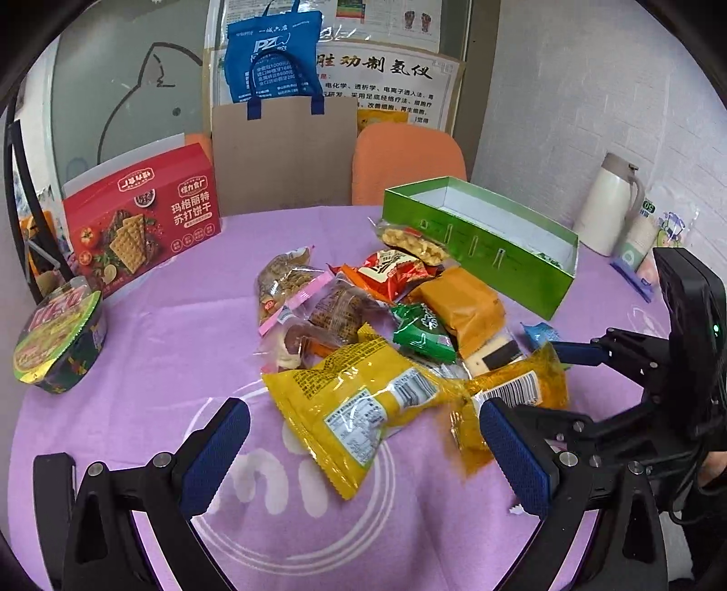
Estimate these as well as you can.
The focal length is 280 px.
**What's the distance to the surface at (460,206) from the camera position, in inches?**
19 inches

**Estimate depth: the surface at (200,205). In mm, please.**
326 millimeters

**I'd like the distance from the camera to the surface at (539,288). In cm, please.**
28 centimeters

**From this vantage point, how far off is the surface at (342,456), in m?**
0.14 meters

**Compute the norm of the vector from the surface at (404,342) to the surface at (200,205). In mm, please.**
340 millimeters

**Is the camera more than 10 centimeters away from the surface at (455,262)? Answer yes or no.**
Yes

